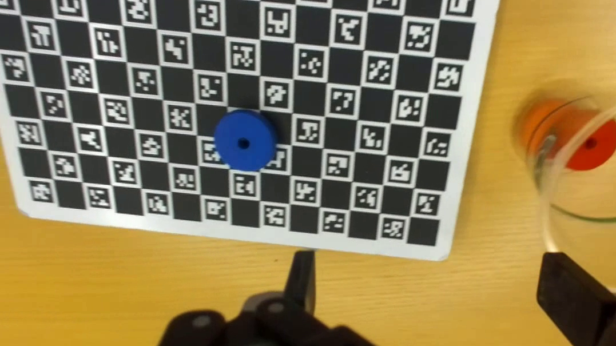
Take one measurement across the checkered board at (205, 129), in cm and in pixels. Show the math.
Physical size ~ 30.1 cm
Edges: (0, 129), (473, 129)
Size in the image = 473 - 0 = 473 px
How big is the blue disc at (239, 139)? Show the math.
Physical size ~ 3.8 cm
Edges: (214, 136), (275, 144)
Size in the image = sqrt((275 - 214)**2 + (144 - 136)**2) = 62 px
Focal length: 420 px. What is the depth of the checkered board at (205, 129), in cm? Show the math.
Distance = focal length * physical size / size in the image = 420 * 30.1 / 473 = 26.7 cm
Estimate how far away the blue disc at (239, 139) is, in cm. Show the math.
Distance = focal length * physical size / size in the image = 420 * 3.8 / 62 = 25.7 cm
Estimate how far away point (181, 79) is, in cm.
25.3
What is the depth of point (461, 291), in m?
0.33
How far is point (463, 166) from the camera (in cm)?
26.3
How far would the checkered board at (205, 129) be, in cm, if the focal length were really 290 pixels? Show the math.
Distance = focal length * physical size / size in the image = 290 * 30.1 / 473 = 18.5 cm
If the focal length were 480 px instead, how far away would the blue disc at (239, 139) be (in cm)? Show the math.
Distance = focal length * physical size / size in the image = 480 * 3.8 / 62 = 29.4 cm
